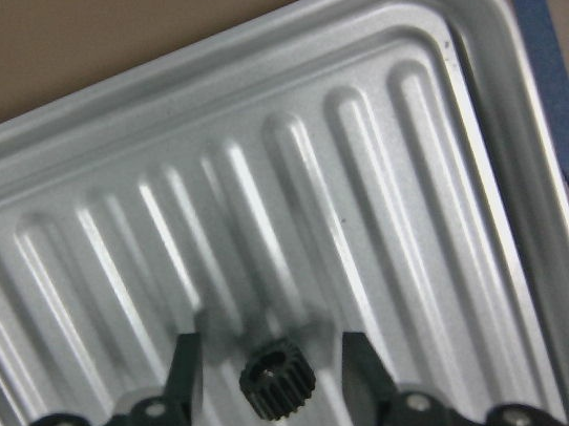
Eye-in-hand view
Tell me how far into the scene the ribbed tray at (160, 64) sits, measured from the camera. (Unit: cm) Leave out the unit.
13.4

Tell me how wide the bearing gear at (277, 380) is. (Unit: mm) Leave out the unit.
21

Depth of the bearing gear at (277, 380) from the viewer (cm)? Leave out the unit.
14.1

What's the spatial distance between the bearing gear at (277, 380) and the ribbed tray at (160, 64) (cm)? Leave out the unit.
9.6

